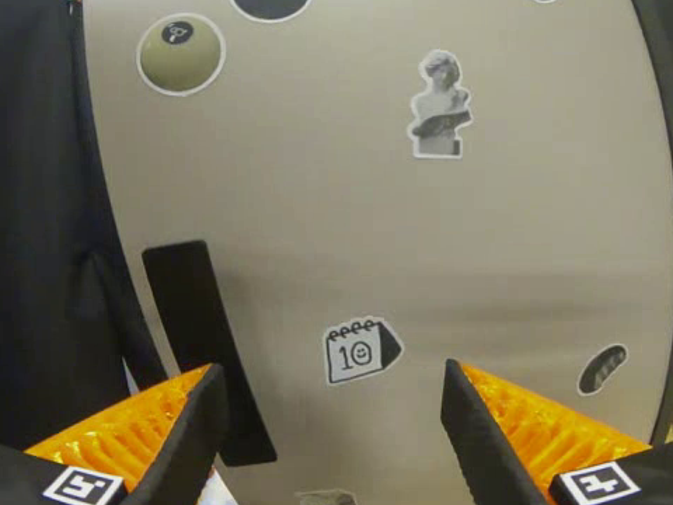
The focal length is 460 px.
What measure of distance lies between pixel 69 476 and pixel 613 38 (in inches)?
13.80

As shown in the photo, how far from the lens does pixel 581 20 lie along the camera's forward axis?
0.215 m

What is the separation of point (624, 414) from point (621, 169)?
0.772 ft

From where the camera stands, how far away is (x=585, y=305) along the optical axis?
264 mm

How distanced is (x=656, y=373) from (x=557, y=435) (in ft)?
0.954

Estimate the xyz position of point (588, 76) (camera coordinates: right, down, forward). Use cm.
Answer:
(15.8, -11.7, 22.5)

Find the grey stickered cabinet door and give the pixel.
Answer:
[384, 204]

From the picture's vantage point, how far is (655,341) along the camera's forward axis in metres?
0.282

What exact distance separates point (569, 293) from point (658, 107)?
0.515ft

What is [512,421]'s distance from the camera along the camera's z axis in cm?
11.3

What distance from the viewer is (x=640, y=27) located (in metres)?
0.217

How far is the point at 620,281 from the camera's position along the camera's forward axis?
0.862 feet

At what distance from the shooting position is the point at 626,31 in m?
0.217

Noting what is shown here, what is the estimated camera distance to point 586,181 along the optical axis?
0.795ft

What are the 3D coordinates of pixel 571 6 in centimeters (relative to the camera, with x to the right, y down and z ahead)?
(15.1, -16.8, 21.2)
